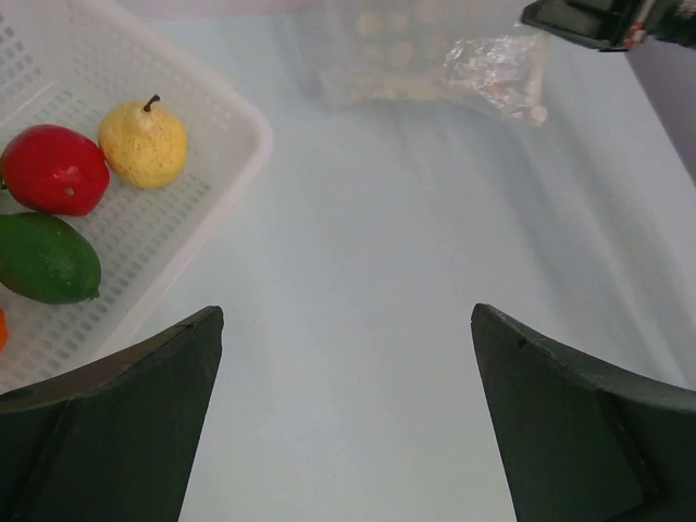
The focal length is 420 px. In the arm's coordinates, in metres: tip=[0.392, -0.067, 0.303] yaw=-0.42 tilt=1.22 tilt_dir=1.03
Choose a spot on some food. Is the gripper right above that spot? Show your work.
Food: pixel (54, 171)
Where the gripper would land: (260, 366)
Offset right in the image ≈ -0.173 m
Offset up in the image ≈ 0.138 m
Image right, in the arm's axes = (cos(yaw), sin(yaw)) = (cos(-0.42), sin(-0.42)) = (0.913, -0.408)
Image up, in the arm's axes = (-sin(yaw), cos(yaw)) = (0.408, 0.913)
Move = offset right × image right + offset up × image up = -0.173 × (0.913, -0.408) + 0.138 × (0.408, 0.913) = (-0.102, 0.197) m
Target = tip + move = (0.392, -0.067) + (-0.102, 0.197) = (0.290, 0.130) m
Length of the move = √((-0.102)² + 0.197²) = 0.222 m
Lined up (within 0.02 m)? 0.222 ≥ 0.02, so no
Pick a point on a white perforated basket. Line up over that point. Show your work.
White perforated basket: pixel (246, 119)
Where the gripper would land: (260, 366)
Offset right in the image ≈ -0.034 m
Offset up in the image ≈ 0.195 m
Image right, in the arm's axes = (cos(yaw), sin(yaw)) = (cos(-0.42), sin(-0.42)) = (0.913, -0.408)
Image up, in the arm's axes = (-sin(yaw), cos(yaw)) = (0.408, 0.913)
Move = offset right × image right + offset up × image up = -0.034 × (0.913, -0.408) + 0.195 × (0.408, 0.913) = (0.049, 0.192) m
Target = tip + move = (0.392, -0.067) + (0.049, 0.192) = (0.441, 0.125) m
Length of the move = √(0.049² + 0.192²) = 0.198 m
Lined up to begin with (within 0.02 m)? 0.198 ≥ 0.02, so no
